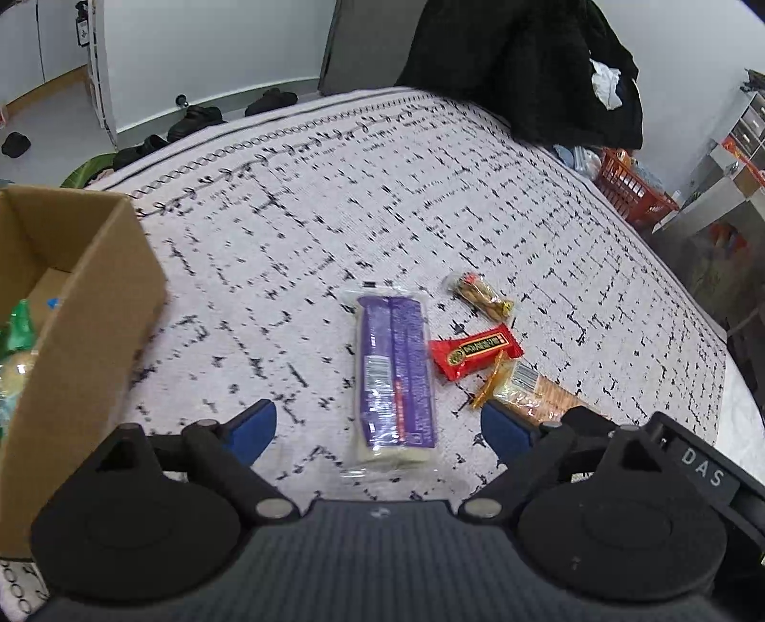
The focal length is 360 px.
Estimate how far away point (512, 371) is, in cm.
22.2
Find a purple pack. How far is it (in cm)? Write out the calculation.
Position in the image: (395, 378)
Endpoints: (355, 375), (431, 370)
Size in pixels = √((431 - 355)² + (375 - 370)²) = 76 px
Real size ≈ 4.6 cm
Distance = focal length · real size / size in pixels = 360 · 4.6 / 76 = 21.8 cm
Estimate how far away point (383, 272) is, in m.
0.276
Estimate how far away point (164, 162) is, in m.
0.285
